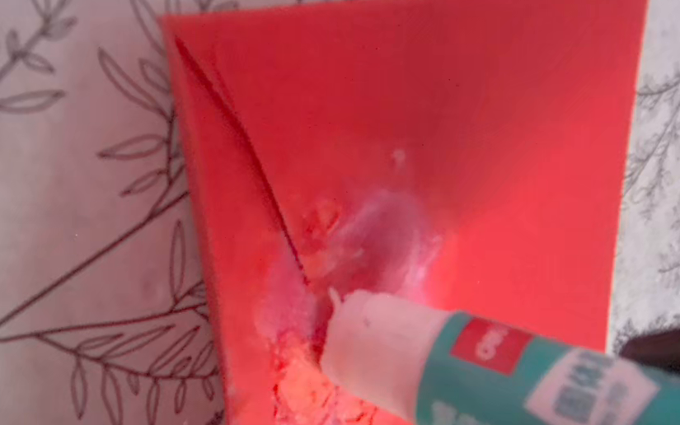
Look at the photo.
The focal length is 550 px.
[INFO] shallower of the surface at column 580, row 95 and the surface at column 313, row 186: The surface at column 313, row 186.
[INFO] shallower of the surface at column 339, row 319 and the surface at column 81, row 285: The surface at column 81, row 285.
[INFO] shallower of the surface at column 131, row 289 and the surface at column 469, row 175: The surface at column 131, row 289.
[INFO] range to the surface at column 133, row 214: 70 millimeters.
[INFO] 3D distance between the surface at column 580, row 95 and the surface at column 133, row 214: 99 millimeters.
